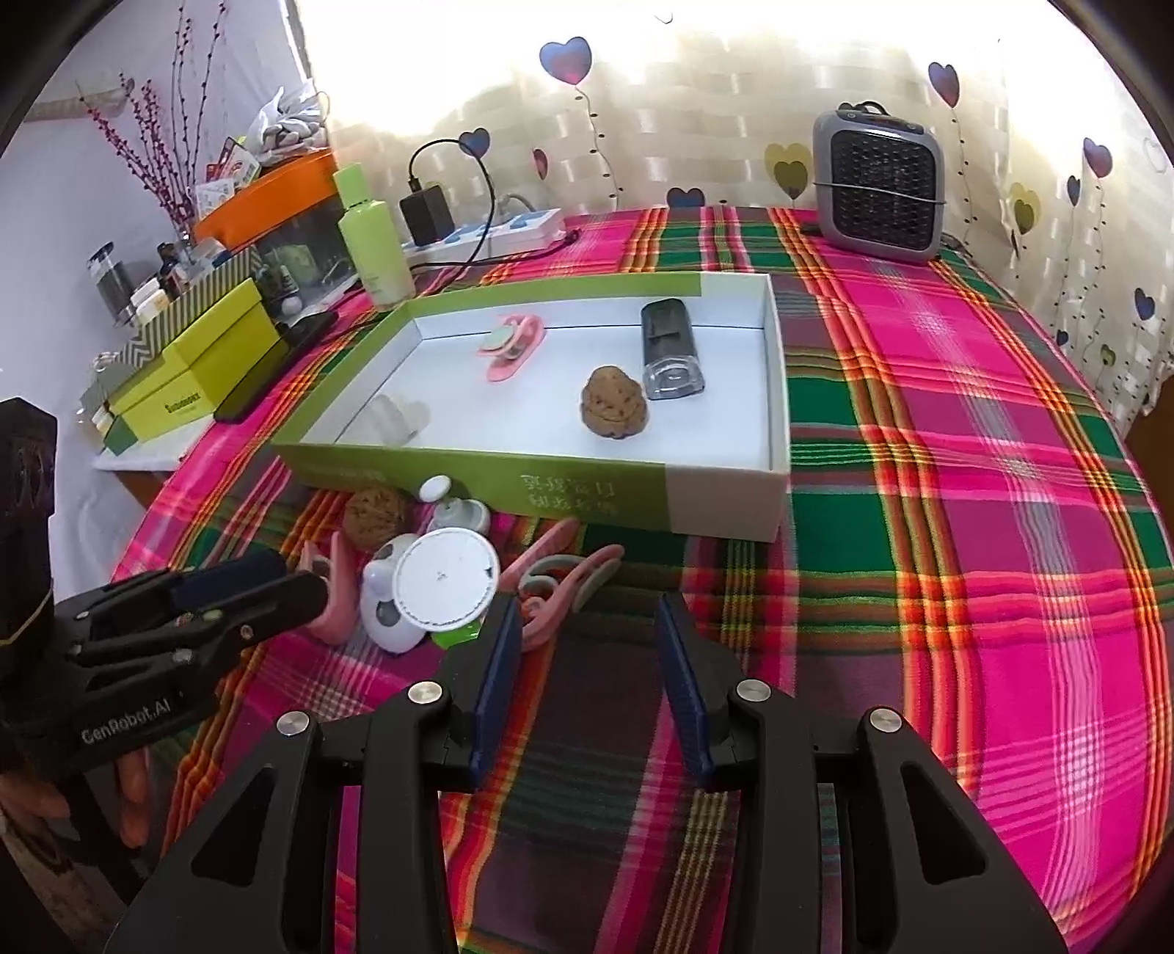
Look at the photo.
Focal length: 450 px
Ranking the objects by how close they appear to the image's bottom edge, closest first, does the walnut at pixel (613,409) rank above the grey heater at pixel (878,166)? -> yes
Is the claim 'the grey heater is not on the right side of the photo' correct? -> no
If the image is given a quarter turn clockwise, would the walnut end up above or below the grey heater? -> above
